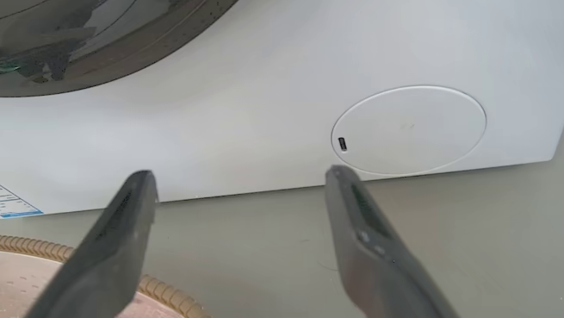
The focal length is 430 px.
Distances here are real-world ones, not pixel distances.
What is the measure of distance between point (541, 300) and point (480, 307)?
42 mm

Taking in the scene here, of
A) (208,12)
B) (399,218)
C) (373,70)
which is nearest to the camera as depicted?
(208,12)

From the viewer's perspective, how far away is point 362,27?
24.5 cm

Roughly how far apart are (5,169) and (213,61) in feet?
0.91

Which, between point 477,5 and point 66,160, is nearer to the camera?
point 477,5

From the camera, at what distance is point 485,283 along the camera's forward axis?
34.9cm

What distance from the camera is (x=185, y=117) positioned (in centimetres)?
32.2

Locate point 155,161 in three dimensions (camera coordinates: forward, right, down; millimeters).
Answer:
(376, -115, 3)

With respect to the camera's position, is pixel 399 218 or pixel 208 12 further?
pixel 399 218

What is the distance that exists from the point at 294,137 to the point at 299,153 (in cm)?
2.4

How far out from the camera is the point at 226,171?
0.39 meters

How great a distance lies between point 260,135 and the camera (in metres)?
0.34

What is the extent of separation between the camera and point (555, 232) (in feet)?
1.17

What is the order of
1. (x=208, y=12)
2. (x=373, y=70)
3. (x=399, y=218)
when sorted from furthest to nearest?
(x=399, y=218) > (x=373, y=70) > (x=208, y=12)

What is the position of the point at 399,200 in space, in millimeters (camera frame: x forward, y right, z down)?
(398, 105, 36)

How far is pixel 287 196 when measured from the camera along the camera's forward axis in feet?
1.41

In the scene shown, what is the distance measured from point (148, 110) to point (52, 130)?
0.10 m

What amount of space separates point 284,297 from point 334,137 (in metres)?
0.15

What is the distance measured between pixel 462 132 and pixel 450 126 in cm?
1.3

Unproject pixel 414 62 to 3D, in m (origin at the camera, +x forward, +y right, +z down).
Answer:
(0.271, 0.084, -0.061)

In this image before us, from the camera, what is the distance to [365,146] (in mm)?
353

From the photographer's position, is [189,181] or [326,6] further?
[189,181]

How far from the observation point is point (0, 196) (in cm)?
44.8
